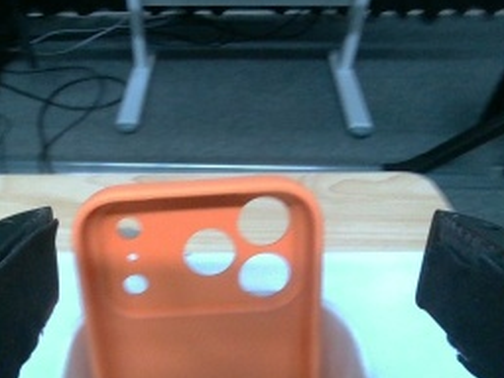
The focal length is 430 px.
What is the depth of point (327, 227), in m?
0.309
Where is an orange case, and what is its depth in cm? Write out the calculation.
Position in the image: (205, 349)
Endpoints: (85, 310), (319, 310)
Size in the image = 319 − 85 = 234 px
Real size ≈ 7.8 cm
Distance = focal length × real size ÷ size in the image = 430 × 7.8 ÷ 234 = 14.3 cm
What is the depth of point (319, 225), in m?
0.133
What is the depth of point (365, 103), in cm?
146.1
